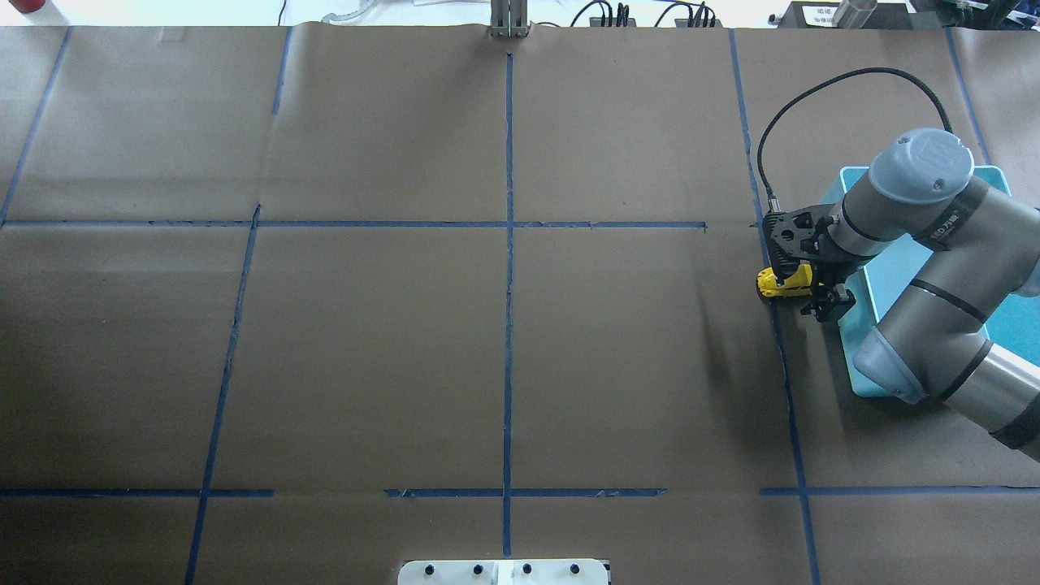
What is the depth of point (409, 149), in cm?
94.4
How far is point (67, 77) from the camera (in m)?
0.985
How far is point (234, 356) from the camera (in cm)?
81.9
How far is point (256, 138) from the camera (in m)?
0.947
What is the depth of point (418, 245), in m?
0.887
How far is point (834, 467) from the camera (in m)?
0.772
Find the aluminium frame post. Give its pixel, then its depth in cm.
(509, 19), 99.2 cm
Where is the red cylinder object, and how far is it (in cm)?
(22, 6), 116.6 cm
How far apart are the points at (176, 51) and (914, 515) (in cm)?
137.7
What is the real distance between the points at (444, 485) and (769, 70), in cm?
89.0
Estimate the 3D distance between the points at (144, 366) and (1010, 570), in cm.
119.9
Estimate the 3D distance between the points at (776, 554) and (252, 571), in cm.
66.9
